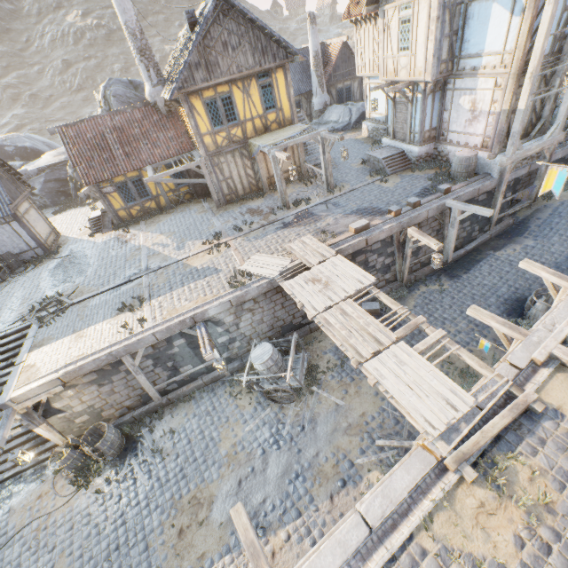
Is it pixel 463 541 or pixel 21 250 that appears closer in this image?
pixel 463 541

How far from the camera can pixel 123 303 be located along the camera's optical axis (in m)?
11.4

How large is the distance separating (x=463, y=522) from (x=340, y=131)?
26273 mm

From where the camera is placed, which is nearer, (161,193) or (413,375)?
(413,375)

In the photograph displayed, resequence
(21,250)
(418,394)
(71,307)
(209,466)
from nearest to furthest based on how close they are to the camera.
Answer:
(418,394)
(209,466)
(71,307)
(21,250)

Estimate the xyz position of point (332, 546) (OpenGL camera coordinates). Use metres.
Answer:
(0.81, -4.39, -4.75)

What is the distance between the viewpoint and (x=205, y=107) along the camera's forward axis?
564 inches

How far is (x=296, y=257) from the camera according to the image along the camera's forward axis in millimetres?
11305

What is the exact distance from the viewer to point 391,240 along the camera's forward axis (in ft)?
40.8

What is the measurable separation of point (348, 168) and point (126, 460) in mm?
18317

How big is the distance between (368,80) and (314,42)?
7927mm

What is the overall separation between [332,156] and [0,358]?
69.0 feet

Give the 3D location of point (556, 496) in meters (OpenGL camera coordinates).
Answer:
(4.55, -3.54, -4.73)

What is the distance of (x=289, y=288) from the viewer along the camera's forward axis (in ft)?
32.2

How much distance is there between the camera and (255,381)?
32.4 ft

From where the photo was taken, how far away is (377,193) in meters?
14.4

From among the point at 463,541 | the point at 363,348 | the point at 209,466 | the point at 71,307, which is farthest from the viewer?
the point at 71,307

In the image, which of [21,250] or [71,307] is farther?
[21,250]

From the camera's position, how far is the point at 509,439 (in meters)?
5.46

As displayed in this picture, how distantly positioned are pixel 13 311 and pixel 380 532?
54.5 ft

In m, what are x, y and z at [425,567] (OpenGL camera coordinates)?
(2.22, -4.44, -4.45)

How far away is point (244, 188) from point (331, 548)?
54.2ft

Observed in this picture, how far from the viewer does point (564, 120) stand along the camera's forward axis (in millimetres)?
12289
